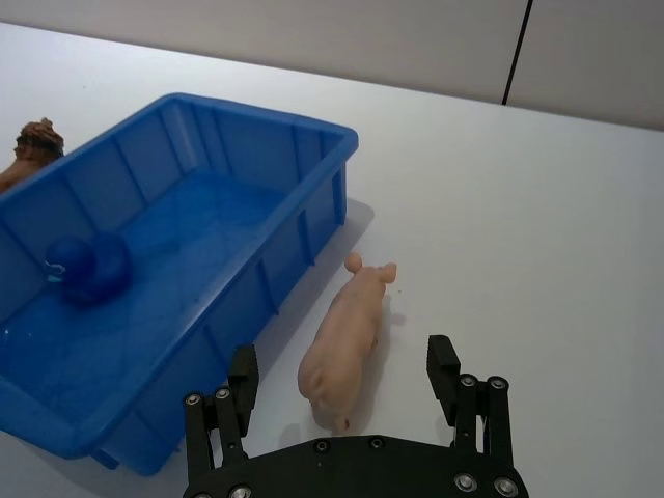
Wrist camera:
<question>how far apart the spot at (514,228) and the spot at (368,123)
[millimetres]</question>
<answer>195 millimetres</answer>
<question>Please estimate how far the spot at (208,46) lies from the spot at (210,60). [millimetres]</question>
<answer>28 millimetres</answer>
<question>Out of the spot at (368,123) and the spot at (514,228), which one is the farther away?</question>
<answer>the spot at (368,123)</answer>
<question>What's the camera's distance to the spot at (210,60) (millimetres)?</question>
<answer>567 millimetres</answer>
